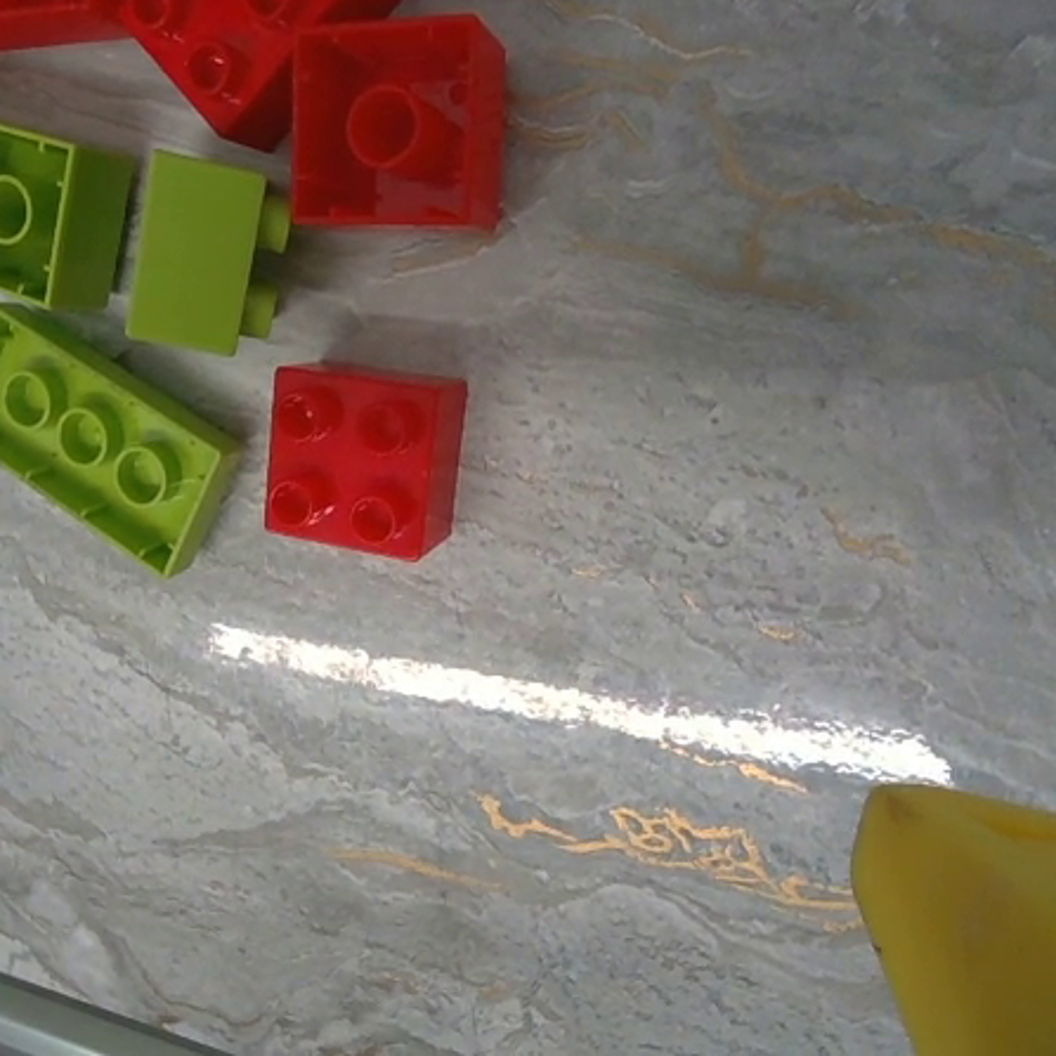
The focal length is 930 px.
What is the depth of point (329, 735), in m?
0.201
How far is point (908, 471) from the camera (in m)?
0.153
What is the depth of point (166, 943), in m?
0.229
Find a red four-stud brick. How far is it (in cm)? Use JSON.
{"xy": [364, 461], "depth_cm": 16.7}
